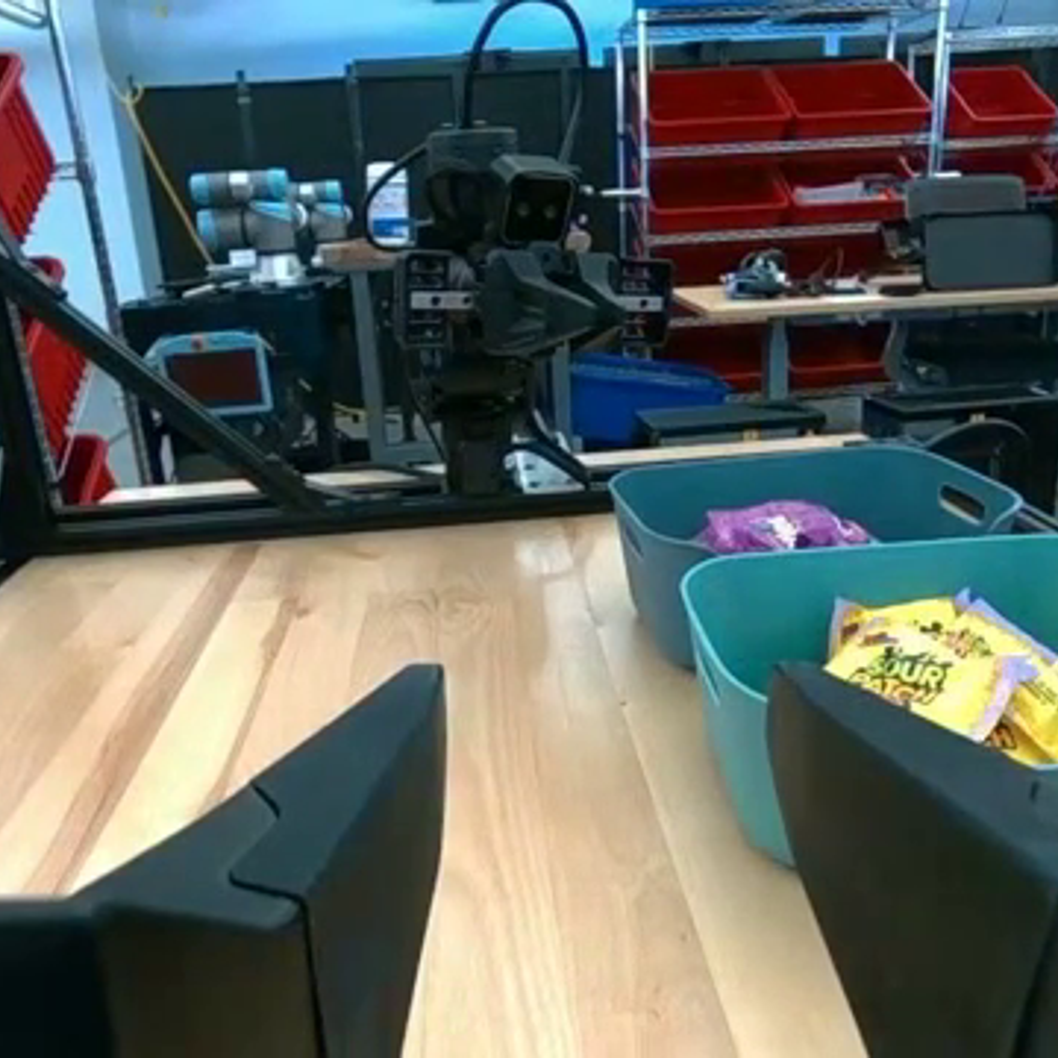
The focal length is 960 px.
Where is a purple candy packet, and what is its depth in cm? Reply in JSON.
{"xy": [771, 527], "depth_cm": 52.4}
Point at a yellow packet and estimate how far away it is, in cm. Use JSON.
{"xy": [956, 689], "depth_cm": 37.6}
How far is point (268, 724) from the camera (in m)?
0.479
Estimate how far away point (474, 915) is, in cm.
34.4
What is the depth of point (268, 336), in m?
2.715
